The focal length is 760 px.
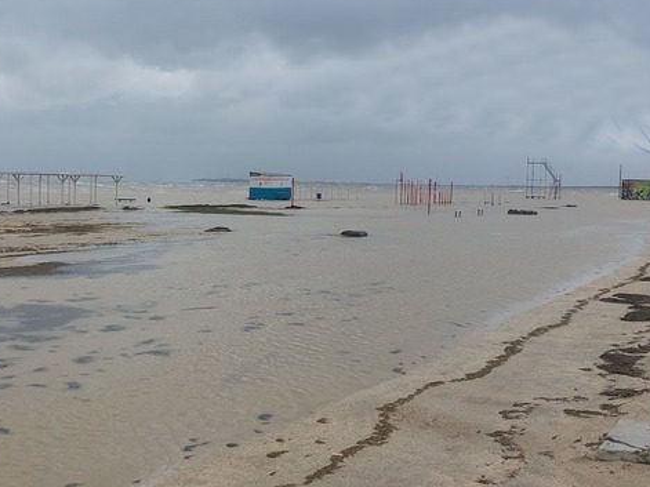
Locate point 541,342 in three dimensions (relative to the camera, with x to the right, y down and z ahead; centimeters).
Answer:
(266, 123, 973)

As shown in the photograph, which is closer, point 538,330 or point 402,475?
point 402,475

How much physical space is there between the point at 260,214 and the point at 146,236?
1870 cm

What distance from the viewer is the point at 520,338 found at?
32.9 ft

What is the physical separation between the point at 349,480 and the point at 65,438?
2.37m

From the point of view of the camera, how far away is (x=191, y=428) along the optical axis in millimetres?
6229

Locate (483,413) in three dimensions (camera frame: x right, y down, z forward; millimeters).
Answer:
(1343, 1452, 6662)

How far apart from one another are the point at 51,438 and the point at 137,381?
1758 millimetres

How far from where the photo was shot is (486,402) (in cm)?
701

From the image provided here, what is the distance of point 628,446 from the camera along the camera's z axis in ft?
18.3

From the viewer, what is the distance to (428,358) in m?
8.94

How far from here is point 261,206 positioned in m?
59.4

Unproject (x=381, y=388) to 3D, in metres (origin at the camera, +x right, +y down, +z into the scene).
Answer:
(0.54, 1.42, 7.53)

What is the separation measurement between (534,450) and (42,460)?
3.59m

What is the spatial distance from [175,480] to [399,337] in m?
5.46

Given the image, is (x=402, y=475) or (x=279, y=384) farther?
(x=279, y=384)

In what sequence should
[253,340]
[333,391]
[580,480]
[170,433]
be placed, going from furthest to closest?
[253,340], [333,391], [170,433], [580,480]

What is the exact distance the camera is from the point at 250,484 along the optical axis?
4.92 meters

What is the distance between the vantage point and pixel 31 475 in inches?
201

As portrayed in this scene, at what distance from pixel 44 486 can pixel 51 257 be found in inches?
617

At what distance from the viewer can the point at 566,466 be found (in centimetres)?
530

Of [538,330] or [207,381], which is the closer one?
[207,381]

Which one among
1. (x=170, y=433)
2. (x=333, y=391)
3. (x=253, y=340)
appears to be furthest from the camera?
(x=253, y=340)
